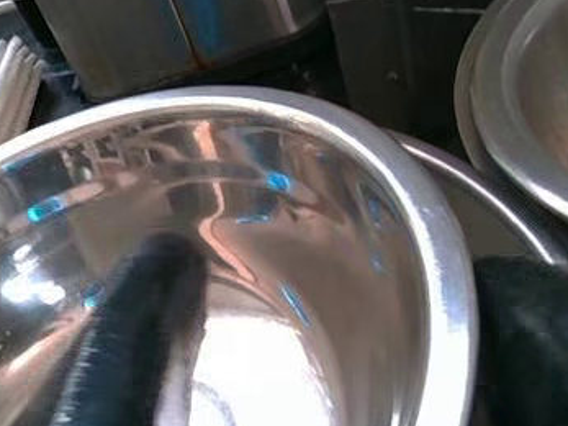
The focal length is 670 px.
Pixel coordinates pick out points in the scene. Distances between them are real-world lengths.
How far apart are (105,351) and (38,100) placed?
26.0cm

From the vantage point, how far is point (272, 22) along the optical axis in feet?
0.837

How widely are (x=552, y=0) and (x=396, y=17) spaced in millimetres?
112

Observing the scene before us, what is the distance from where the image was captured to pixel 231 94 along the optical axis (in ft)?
0.463

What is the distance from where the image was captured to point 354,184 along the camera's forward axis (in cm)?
11.8

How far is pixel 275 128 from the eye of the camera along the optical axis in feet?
0.434

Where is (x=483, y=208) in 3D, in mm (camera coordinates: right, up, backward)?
(36, 1, -123)

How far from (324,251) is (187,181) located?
0.124 feet

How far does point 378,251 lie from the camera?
0.371 feet

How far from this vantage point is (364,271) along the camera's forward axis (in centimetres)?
12.0

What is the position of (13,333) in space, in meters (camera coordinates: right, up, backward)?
(-0.068, -0.030, -0.161)

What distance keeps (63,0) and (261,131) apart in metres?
0.147

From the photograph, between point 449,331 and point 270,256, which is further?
point 270,256

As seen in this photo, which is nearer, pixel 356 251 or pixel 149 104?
pixel 356 251

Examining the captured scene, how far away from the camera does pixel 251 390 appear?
0.460ft

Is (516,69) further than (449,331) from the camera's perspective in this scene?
Yes

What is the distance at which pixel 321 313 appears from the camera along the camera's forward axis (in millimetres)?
136

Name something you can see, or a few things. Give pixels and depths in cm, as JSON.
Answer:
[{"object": "steel bowl", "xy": [254, 354], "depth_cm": 14.5}]
